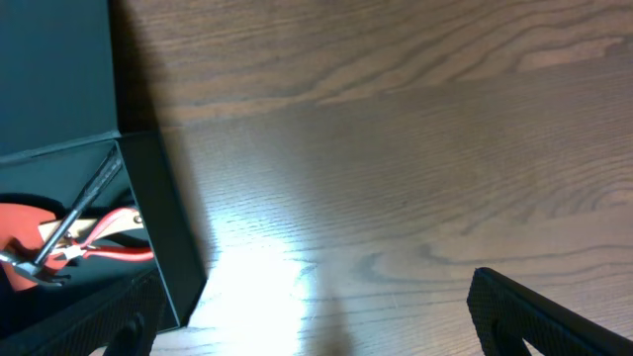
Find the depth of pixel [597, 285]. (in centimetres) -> About 40.9 cm
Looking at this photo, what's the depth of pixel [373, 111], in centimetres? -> About 34.6 cm
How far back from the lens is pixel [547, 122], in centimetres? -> About 36.1 cm
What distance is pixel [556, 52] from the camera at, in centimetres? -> About 34.6 cm
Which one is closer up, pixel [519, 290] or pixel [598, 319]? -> Pixel [519, 290]
